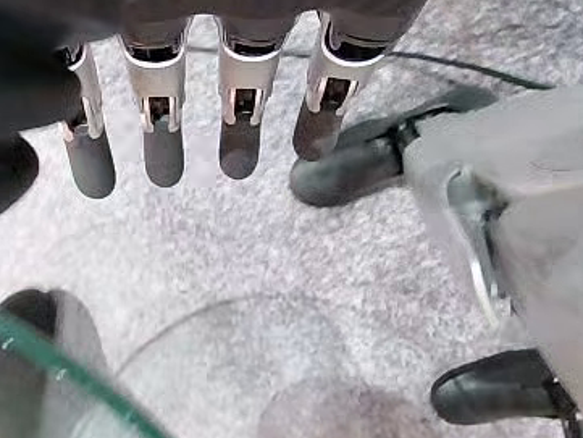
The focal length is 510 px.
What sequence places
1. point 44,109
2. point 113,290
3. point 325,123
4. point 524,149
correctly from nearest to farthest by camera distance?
point 44,109, point 325,123, point 524,149, point 113,290

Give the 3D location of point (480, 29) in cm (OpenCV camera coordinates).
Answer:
(17.1, -17.3, 55.7)

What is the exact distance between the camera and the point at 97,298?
2.121 ft

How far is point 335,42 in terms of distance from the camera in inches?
4.87

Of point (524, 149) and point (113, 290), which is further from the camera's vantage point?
point (113, 290)

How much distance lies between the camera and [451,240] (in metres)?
0.210

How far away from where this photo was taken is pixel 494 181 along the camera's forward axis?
19.4cm

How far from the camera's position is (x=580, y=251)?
148 millimetres

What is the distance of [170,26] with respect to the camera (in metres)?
0.104

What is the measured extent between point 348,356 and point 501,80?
0.325 meters

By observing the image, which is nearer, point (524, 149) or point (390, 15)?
point (390, 15)

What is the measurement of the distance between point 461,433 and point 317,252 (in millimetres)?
275

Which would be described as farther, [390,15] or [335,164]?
[335,164]

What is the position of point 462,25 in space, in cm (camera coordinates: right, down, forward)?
(15.6, -17.9, 55.9)

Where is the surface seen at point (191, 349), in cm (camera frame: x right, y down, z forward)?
(-12.9, 17.1, 64.4)

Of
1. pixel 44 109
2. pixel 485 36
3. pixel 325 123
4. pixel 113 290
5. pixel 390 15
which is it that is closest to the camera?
pixel 44 109

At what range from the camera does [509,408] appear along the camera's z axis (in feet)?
1.889

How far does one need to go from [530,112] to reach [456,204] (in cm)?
6.8

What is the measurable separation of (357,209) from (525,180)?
1.355 feet

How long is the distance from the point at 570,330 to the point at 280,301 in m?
0.480

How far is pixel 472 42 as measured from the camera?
560 millimetres

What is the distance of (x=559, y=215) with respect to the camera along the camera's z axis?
0.520 feet

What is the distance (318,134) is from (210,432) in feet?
1.991
